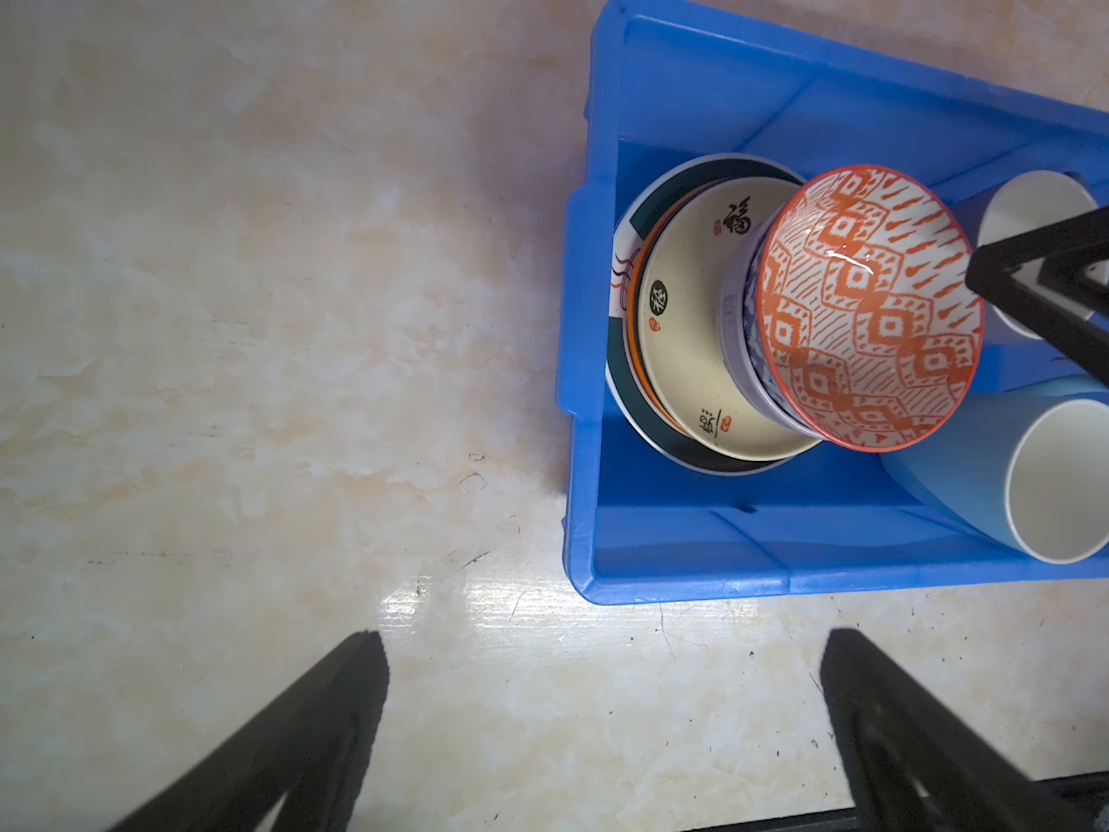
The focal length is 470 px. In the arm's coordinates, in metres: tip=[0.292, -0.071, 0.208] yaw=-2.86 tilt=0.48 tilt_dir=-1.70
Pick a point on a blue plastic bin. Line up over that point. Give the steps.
Blue plastic bin: pixel (705, 82)
Going straight down, the gripper lands at: (526, 479)
Offset right in the image ≈ 0.084 m
Offset up in the image ≈ 0.194 m
Image right, in the arm's axes = (cos(yaw), sin(yaw)) = (cos(-2.86), sin(-2.86)) = (-0.961, -0.278)
Image up, in the arm's axes = (-sin(yaw), cos(yaw)) = (0.278, -0.961)
Move = offset right * image right + offset up * image up = 0.084 * (-0.961, -0.278) + 0.194 * (0.278, -0.961) = (-0.027, -0.210) m
New position = tip + move = (0.292, -0.071) + (-0.027, -0.210) = (0.265, -0.281) m
Length of the move = sqrt((-0.027)^2 + (-0.210)^2) = 0.212 m
Lined up before the move (within 0.02 m)? 0.212 >= 0.02, so no
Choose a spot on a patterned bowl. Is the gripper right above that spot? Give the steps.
Patterned bowl: pixel (867, 319)
Going straight down, the gripper lands at: (526, 479)
Offset right in the image ≈ 0.166 m
Offset up in the image ≈ 0.085 m
Image right, in the arm's axes = (cos(yaw), sin(yaw)) = (cos(-2.86), sin(-2.86)) = (-0.961, -0.278)
Image up, in the arm's axes = (-sin(yaw), cos(yaw)) = (0.278, -0.961)
Move = offset right * image right + offset up * image up = 0.166 * (-0.961, -0.278) + 0.085 * (0.278, -0.961) = (-0.136, -0.128) m
New position = tip + move = (0.292, -0.071) + (-0.136, -0.128) = (0.156, -0.199) m
Length of the move = sqrt((-0.136)^2 + (-0.128)^2) = 0.187 m
Lined up (within 0.02 m)? 0.187 >= 0.02, so no
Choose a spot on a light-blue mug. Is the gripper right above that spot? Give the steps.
Light-blue mug: pixel (1052, 498)
Going straight down, the gripper lands at: (526, 479)
Offset right in the image ≈ 0.298 m
Offset up in the image ≈ -0.008 m
Image right, in the arm's axes = (cos(yaw), sin(yaw)) = (cos(-2.86), sin(-2.86)) = (-0.961, -0.278)
Image up, in the arm's axes = (-sin(yaw), cos(yaw)) = (0.278, -0.961)
Move = offset right * image right + offset up * image up = 0.298 * (-0.961, -0.278) + (-0.008) * (0.278, -0.961) = (-0.289, -0.075) m
New position = tip + move = (0.292, -0.071) + (-0.289, -0.075) = (0.003, -0.146) m
Length of the move = sqrt((-0.289)^2 + (-0.075)^2) = 0.299 m
Lined up (within 0.02 m)? 0.299 >= 0.02, so no
